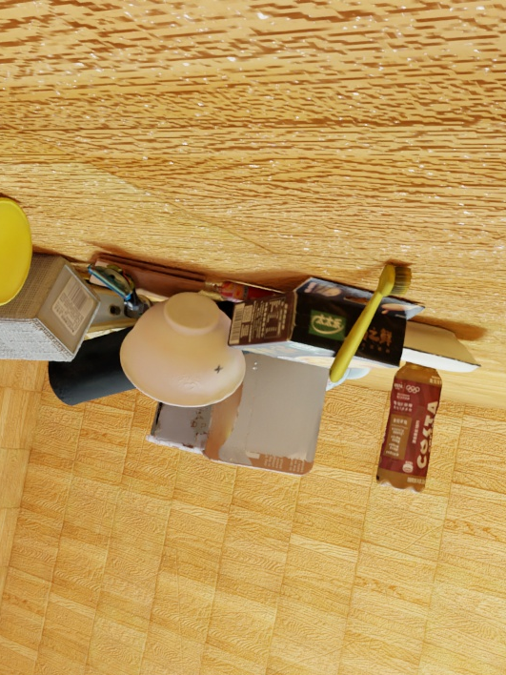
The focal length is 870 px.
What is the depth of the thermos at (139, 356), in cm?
94.5
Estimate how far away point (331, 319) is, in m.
0.712
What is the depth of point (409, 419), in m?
1.016
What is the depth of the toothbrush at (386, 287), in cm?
63.0
